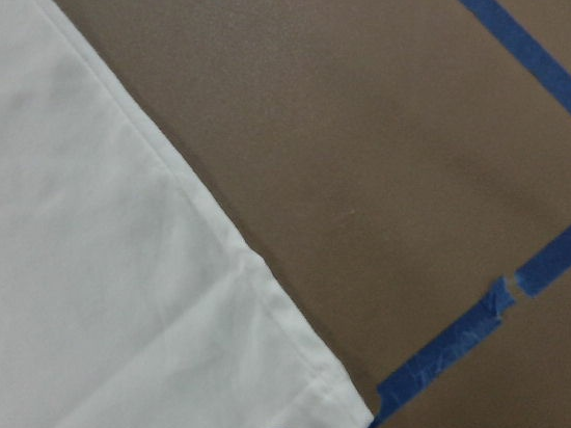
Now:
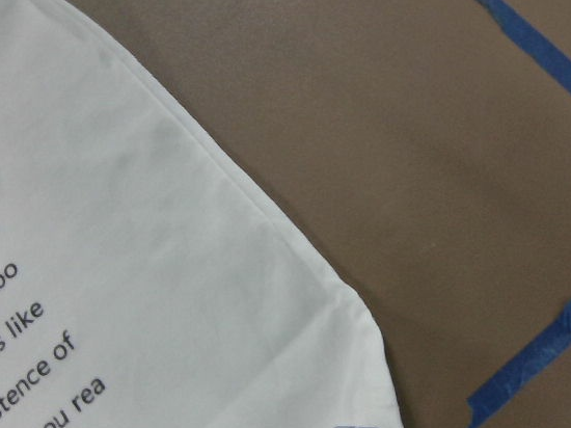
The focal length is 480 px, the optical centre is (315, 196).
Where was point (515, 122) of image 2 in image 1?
[452, 81]
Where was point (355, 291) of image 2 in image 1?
[261, 257]
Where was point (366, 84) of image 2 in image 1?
[294, 32]
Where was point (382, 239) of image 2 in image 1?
[297, 201]
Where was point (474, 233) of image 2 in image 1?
[399, 199]
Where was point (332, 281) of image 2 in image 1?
[236, 245]
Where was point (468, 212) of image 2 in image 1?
[394, 176]
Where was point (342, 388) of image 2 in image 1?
[236, 366]
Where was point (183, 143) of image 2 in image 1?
[86, 85]
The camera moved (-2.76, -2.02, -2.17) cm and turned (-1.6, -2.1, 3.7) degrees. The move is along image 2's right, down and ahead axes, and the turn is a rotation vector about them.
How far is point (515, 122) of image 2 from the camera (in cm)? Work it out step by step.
Match in image 1: (452, 81)
Lens distortion: small
With the camera's turn undone = (452, 81) rotated by (1.6, 2.1, -3.7) degrees = (464, 56)
Disparity in y = 56 - 122 = -66 px
Pixels from centre = 56 - 196 = -140 px
Depth = (focal length * move down - pixels from centre * move ahead) / disparity = (480 * (-2.02) - (-140) * (-2.17)) / (-66) = (-969.6 - 303.8) / (-66) = -1273.4 / (-66) = 19.3 cm
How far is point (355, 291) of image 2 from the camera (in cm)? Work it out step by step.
Match in image 1: (261, 257)
Lens distortion: small
With the camera's turn undone = (261, 257) rotated by (1.6, 2.1, -3.7) degrees = (282, 246)
Disparity in x = 282 - 355 = -73 px
Pixels from centre = 282 - 315 = -33 px
Depth = (focal length * move right - pixels from centre * move ahead) / disparity = (480 * (-2.76) - (-33) * (-2.17)) / (-73) = (-1324.8 - 71.61) / (-73) = -1396.41 / (-73) = 19.1 cm
